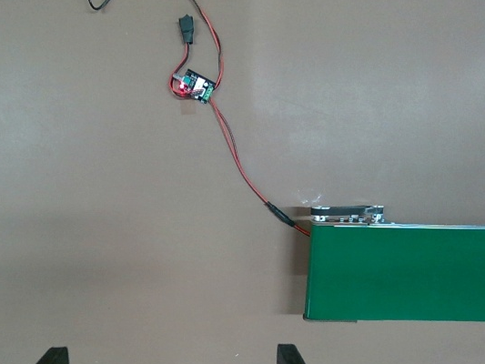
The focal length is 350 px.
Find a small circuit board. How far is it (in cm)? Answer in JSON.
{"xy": [193, 82], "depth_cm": 53.9}
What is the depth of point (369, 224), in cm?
52.3
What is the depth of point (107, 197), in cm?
58.0
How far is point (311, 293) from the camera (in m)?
0.54
